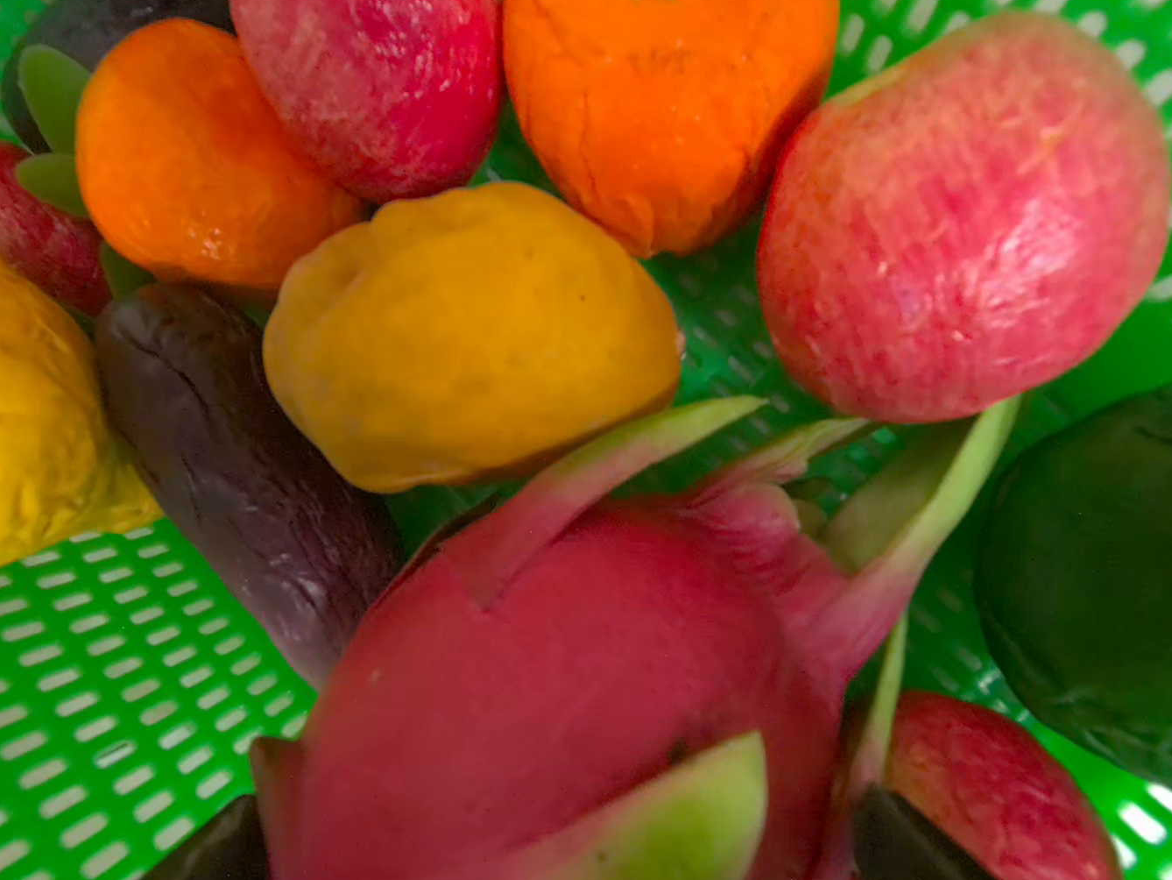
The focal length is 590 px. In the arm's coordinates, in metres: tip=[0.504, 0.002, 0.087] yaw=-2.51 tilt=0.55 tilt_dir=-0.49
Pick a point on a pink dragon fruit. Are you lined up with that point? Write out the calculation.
Pink dragon fruit: at (525, 708)
Where the gripper would land: (560, 826)
Error right in the image ≈ 0.000 m
Error up in the image ≈ 0.022 m
Image right, in the arm's axes = (cos(yaw), sin(yaw)) = (cos(-2.51), sin(-2.51)) = (-0.807, -0.590)
Image up, in the arm's axes = (-sin(yaw), cos(yaw)) = (0.590, -0.807)
Move = error right × image right + error up × image up = 0.000 × (-0.807, -0.590) + 0.022 × (0.590, -0.807) = (0.013, -0.018) m
New position = tip + move = (0.504, 0.002) + (0.013, -0.018) = (0.517, -0.016) m
Distance to move = √(0.013² + (-0.018)²) = 0.022 m
Lined up (within 0.02 m)? 0.022 ≥ 0.02, so no
